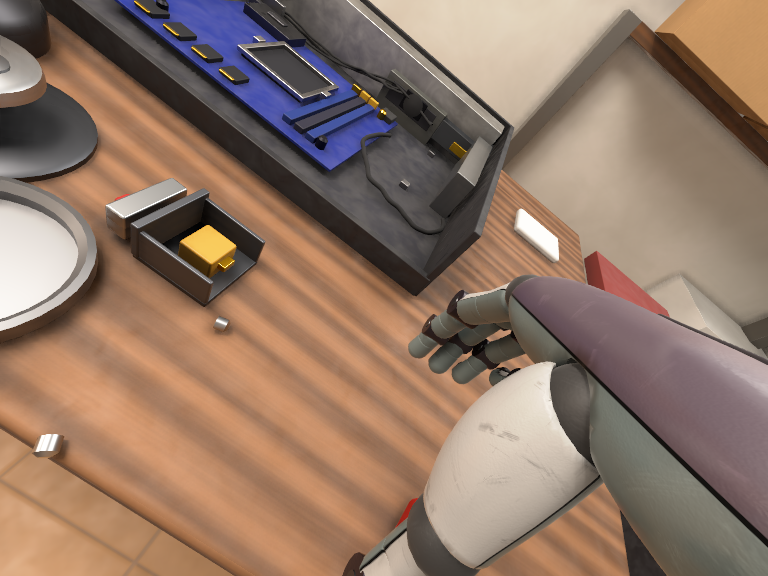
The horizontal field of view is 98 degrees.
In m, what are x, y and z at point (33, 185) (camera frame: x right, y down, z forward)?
(-0.374, -0.109, 0.357)

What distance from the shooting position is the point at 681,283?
72.12 inches

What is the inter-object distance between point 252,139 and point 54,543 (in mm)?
928

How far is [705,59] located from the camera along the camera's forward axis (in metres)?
1.104

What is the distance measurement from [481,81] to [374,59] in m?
1.018

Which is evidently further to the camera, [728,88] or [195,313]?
[728,88]

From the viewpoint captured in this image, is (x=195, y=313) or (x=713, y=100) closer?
(x=195, y=313)

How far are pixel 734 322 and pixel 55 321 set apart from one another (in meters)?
2.827

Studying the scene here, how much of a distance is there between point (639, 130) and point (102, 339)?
2.102 m

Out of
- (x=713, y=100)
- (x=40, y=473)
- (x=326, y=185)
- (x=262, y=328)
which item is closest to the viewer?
(x=262, y=328)

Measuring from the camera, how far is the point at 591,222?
1.897 m

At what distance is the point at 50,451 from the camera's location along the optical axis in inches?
10.37

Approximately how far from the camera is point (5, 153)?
37.2 centimetres

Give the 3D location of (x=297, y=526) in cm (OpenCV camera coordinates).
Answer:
(-8.5, 23.5, 33.0)

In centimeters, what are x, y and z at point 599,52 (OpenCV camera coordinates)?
(89.0, -97.2, 138.2)

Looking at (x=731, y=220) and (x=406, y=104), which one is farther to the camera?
(x=731, y=220)

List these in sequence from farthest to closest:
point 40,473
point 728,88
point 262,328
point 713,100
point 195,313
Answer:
point 713,100 > point 728,88 > point 40,473 > point 262,328 > point 195,313

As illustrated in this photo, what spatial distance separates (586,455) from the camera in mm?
70

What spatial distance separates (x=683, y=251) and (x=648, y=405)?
2.374m

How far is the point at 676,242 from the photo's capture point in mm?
1803

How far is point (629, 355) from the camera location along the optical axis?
2.60 inches

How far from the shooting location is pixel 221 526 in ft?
0.990

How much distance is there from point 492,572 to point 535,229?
0.896 meters
